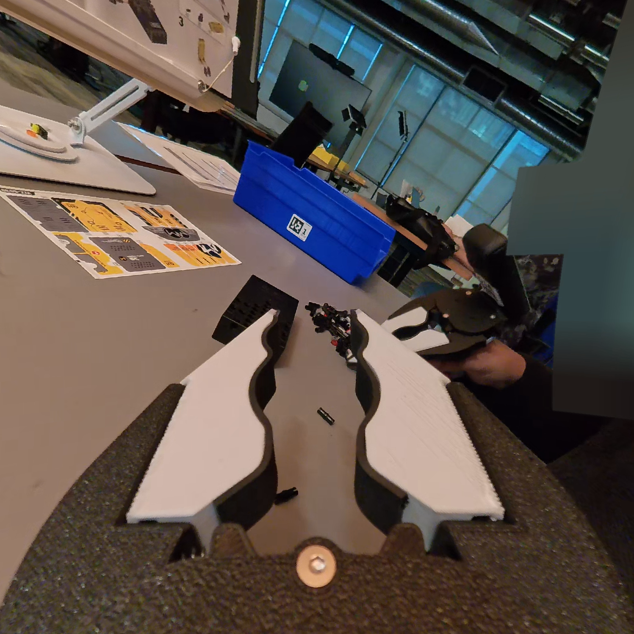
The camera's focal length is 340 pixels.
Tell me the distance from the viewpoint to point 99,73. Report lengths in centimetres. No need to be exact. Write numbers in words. Four hundred twenty-one centimetres.
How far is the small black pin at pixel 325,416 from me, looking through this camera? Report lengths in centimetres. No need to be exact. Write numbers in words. Twenty-seven centimetres.
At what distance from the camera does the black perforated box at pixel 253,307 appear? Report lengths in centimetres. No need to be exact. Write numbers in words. Thirty-one centimetres.
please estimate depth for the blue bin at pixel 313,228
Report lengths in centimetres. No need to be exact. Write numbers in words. Sixty-one centimetres.
